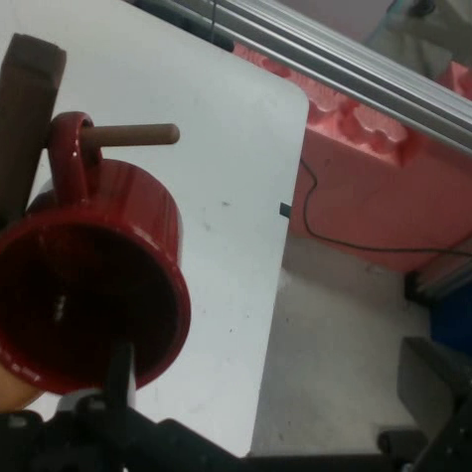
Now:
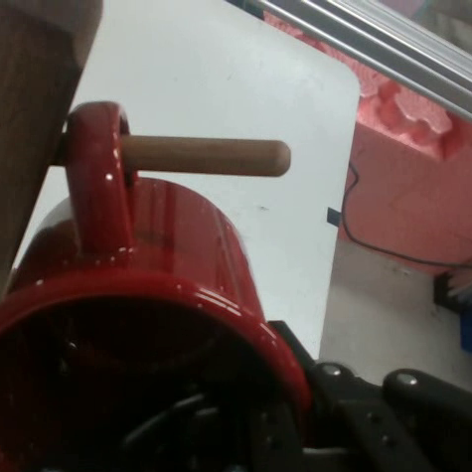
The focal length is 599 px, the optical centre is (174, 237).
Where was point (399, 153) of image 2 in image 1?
[361, 161]
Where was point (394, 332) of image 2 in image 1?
[368, 326]
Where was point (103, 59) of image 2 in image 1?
[89, 86]
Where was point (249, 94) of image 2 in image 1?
[213, 112]
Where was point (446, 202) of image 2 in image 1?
[407, 204]
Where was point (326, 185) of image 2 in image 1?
[279, 185]
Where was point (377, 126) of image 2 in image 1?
[339, 137]
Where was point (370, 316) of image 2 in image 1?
[345, 312]
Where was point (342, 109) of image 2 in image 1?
[293, 122]
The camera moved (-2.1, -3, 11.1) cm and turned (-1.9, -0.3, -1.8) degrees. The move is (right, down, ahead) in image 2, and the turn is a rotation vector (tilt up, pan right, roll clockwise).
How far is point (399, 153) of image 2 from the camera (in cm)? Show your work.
Same point in image 1: (361, 161)
Lens distortion: small
Without the rotation = (361, 161) rotated by (1.9, 0.3, 1.8) degrees = (368, 147)
Shift in x = 368 − 399 = -31 px
Pixels from centre = 368 − 174 = 194 px
Depth = (focal length × move right − pixels from centre × move ahead) / shift = (599 × (-2.1) − 194 × 11.1) / (-31) = (-1257.9 − 2153.4) / (-31) = -3411.3 / (-31) = 110.0 cm
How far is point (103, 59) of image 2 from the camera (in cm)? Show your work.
Same point in image 1: (89, 86)
Lens distortion: small
Without the rotation = (89, 86) rotated by (1.9, 0.3, 1.8) degrees = (97, 62)
Shift in x = 97 − 103 = -6 px, too small to triangulate
Depth ≈ 55.9 cm
